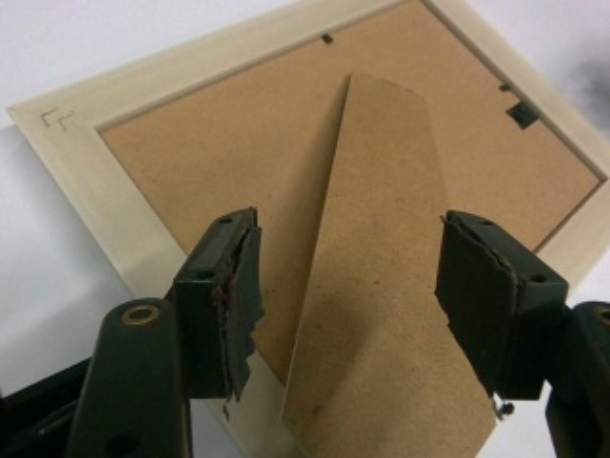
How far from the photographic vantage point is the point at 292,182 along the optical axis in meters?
0.18

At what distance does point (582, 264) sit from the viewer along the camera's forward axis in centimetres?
19.3

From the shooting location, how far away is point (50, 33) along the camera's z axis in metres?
0.20

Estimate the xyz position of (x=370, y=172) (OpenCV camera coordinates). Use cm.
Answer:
(2.7, -2.3, 16.7)

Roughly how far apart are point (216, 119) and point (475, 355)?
5.77 inches

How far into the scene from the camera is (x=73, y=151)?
0.532ft

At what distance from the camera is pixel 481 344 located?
3.29 inches

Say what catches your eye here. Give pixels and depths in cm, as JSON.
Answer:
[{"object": "stand", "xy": [386, 363], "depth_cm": 10.5}]

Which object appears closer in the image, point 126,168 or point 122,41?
point 126,168

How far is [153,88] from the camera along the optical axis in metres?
0.18

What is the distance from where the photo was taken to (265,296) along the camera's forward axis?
0.517 ft

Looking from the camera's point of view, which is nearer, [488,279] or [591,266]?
[488,279]

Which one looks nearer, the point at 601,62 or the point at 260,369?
the point at 260,369

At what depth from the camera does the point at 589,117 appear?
267mm

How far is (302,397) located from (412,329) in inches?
1.49

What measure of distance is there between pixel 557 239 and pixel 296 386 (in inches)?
6.29

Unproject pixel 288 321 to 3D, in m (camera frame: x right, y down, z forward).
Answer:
(-0.006, 0.035, 0.155)

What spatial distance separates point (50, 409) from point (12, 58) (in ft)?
0.63
